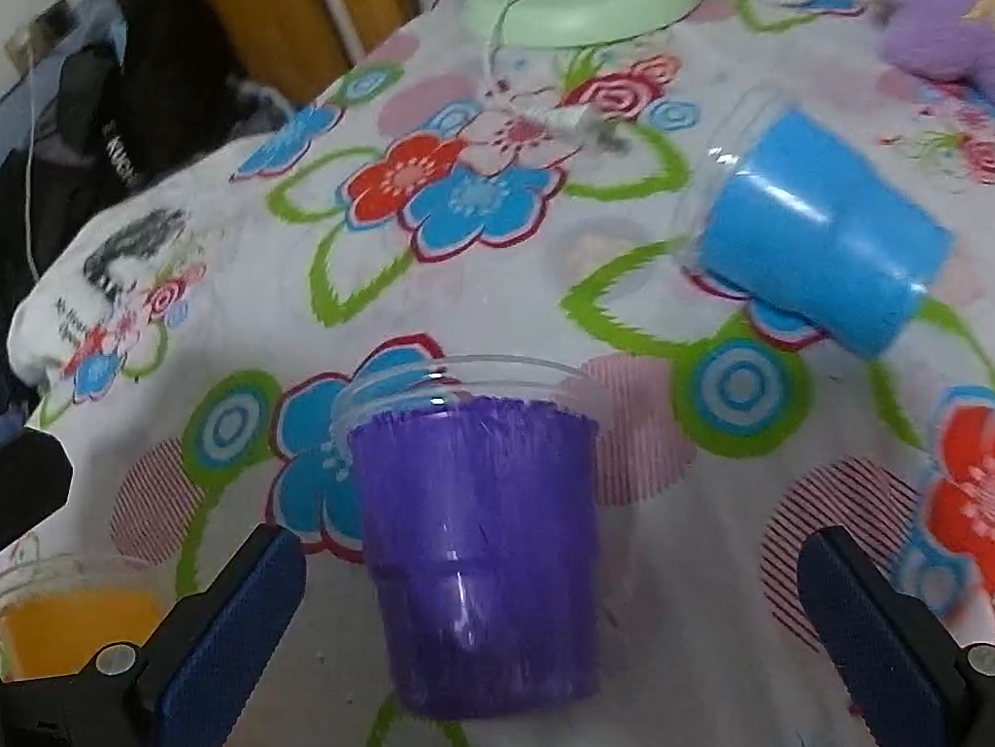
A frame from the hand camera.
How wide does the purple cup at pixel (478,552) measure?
Looks like 5.9 cm.
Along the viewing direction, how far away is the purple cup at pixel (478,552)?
It's 12.2 cm away.
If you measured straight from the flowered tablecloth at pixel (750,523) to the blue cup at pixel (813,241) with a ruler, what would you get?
Just about 8.7 cm.
